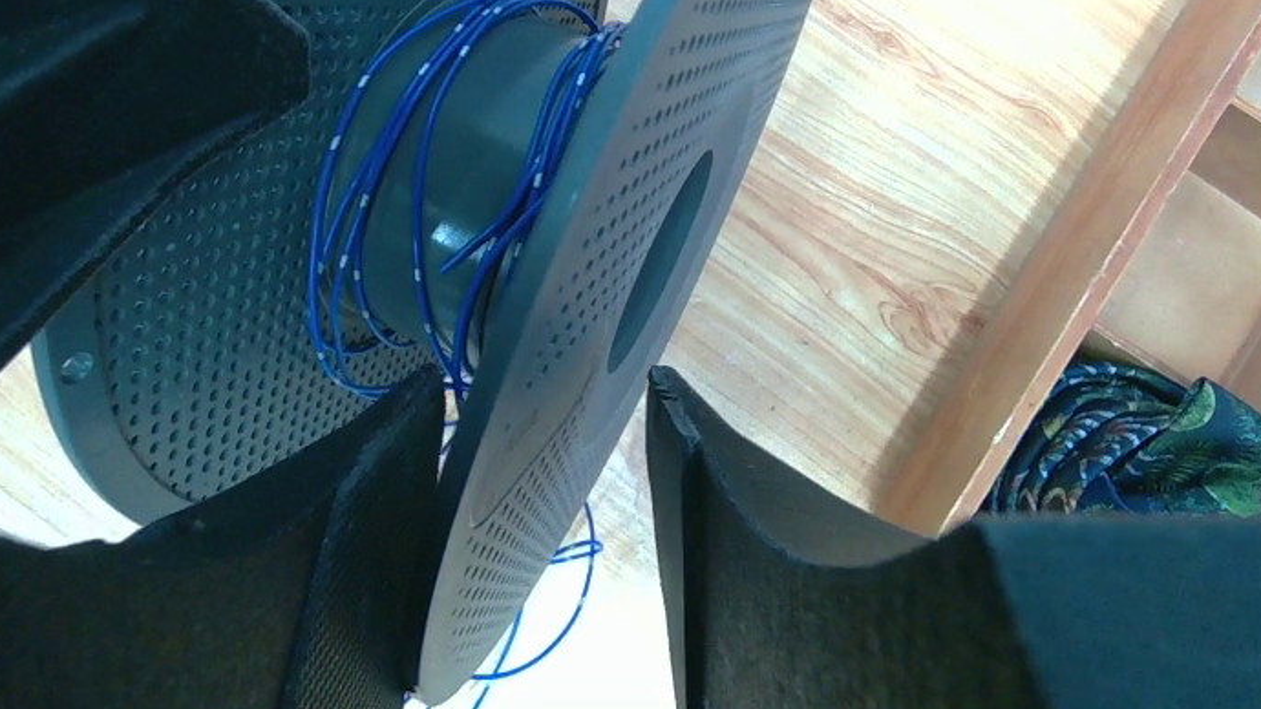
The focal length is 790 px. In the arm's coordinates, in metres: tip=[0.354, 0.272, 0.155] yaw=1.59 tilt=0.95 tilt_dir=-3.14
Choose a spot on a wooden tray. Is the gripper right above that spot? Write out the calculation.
Wooden tray: at (1192, 271)
Spot straight below the gripper: (548, 386)
Error right in the picture ≈ 0.237 m
Error up in the picture ≈ 0.037 m
Picture right, in the arm's axes = (cos(yaw), sin(yaw)) = (cos(1.59), sin(1.59)) = (-0.019, 1.000)
Picture up, in the arm's axes = (-sin(yaw), cos(yaw)) = (-1.000, -0.019)
Move = error right × picture right + error up × picture up = 0.237 × (-0.019, 1.000) + 0.037 × (-1.000, -0.019) = (-0.042, 0.236) m
Target = tip + move = (0.354, 0.272) + (-0.042, 0.236) = (0.312, 0.508) m
Length of the move = √((-0.042)² + 0.236²) = 0.240 m
Lined up (within 0.02 m)? 0.240 ≥ 0.02, so no
